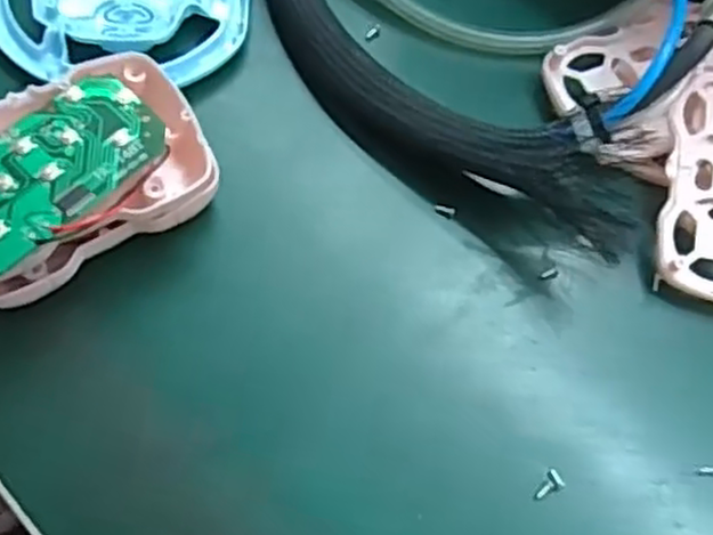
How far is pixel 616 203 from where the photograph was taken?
306mm

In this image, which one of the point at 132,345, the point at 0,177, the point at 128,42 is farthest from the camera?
the point at 128,42

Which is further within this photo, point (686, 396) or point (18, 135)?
point (686, 396)

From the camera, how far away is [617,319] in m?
0.286

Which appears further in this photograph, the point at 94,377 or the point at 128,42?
the point at 128,42

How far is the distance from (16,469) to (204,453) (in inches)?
2.22

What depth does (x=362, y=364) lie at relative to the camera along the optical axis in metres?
0.273

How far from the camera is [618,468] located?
10.36 inches

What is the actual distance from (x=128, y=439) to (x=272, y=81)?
144 mm

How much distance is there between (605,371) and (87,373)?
0.558 ft

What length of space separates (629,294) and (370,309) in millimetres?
91

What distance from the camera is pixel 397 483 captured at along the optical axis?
25.4 centimetres

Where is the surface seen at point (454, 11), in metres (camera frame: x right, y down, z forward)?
(0.039, -0.103, 0.334)

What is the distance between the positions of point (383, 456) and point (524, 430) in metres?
0.045

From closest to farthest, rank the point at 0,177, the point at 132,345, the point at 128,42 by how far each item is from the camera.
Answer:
the point at 0,177
the point at 132,345
the point at 128,42

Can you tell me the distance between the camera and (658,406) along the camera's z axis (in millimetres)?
274

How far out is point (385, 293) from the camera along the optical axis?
283 millimetres

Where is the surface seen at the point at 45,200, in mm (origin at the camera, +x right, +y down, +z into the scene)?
(-93, -20, 243)

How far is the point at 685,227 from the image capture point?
0.292 m

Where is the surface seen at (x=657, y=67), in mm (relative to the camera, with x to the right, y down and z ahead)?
(96, -64, 268)

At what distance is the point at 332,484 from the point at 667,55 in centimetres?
17.3

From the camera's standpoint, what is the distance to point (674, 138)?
0.301 m

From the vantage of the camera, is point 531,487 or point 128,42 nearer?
point 531,487
